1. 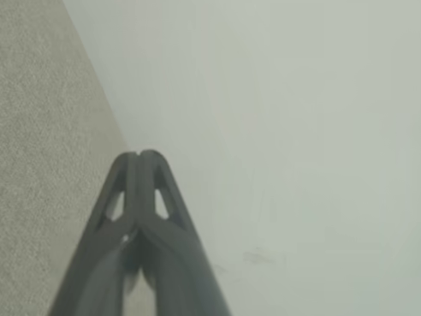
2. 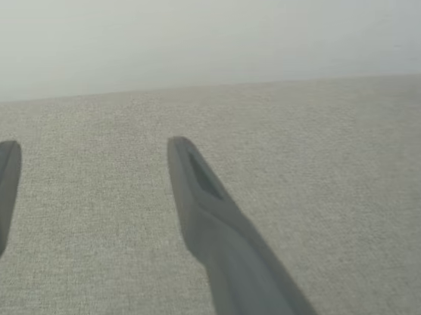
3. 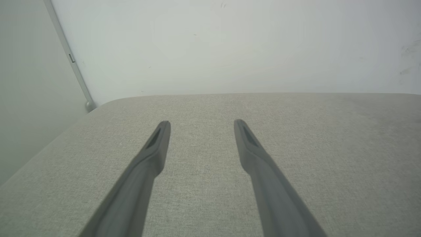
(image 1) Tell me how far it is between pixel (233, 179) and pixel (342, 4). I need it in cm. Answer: Estimated: 37.1 centimeters.
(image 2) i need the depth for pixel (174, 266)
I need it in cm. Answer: Roughly 23.2 centimeters.
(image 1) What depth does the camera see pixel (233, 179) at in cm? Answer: Approximately 82.1 centimeters.
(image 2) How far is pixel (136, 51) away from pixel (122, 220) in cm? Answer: 41.7 centimeters or so.
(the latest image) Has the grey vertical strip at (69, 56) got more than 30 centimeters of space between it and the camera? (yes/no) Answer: Yes
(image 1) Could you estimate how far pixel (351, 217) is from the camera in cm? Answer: About 82.2 centimeters from the camera.
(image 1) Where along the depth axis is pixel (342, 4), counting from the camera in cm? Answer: 58.7 centimeters or so.
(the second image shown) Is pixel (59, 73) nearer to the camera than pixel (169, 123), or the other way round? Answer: It's pixel (169, 123).
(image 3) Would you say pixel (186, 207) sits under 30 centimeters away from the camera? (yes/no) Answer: Yes
